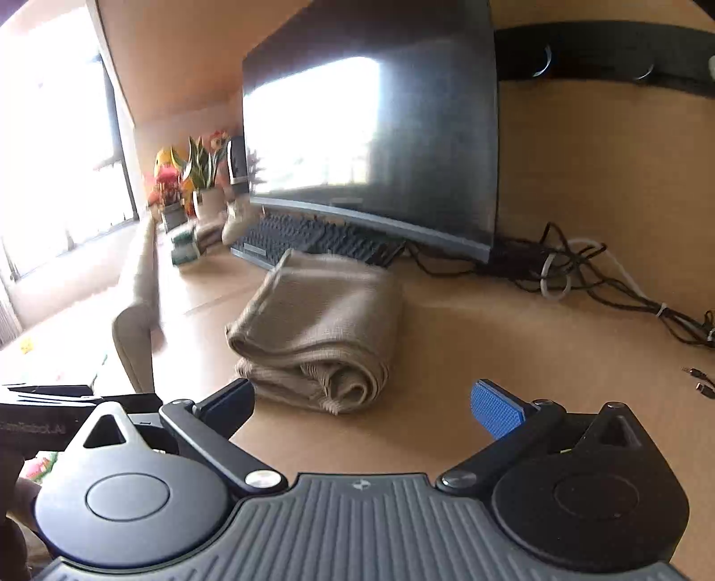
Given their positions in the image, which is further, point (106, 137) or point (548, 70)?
point (106, 137)

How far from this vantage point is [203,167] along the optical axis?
1.33m

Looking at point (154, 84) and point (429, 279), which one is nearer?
point (429, 279)

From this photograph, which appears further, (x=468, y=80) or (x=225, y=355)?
(x=225, y=355)

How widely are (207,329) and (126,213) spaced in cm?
360.1

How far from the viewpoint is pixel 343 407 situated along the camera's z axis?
254 mm

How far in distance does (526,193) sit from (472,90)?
0.22m

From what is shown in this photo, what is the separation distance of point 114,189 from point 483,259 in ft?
12.89

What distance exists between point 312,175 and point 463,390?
0.44 metres

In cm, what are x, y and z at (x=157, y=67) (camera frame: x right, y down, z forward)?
(-72.7, -83.2, 78.4)

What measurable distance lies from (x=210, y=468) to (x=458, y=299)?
15.75 inches

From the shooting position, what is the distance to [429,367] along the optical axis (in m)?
0.32

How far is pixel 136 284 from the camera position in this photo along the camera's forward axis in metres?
0.57

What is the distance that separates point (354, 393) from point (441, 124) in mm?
279

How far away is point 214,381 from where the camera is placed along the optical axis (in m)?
0.34

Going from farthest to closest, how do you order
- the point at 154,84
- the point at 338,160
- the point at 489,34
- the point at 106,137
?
the point at 106,137 → the point at 154,84 → the point at 338,160 → the point at 489,34

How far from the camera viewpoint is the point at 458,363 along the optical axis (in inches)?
12.52

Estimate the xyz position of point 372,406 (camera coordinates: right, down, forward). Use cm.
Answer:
(0.7, 8.9, 28.2)

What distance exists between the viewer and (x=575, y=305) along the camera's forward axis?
1.223ft

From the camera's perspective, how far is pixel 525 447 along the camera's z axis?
67mm

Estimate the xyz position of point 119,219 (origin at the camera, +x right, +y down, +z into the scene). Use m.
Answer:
(-2.675, -0.923, 2.849)

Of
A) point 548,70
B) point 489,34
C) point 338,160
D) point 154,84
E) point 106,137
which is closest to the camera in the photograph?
point 489,34

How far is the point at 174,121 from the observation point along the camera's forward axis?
164.9 cm
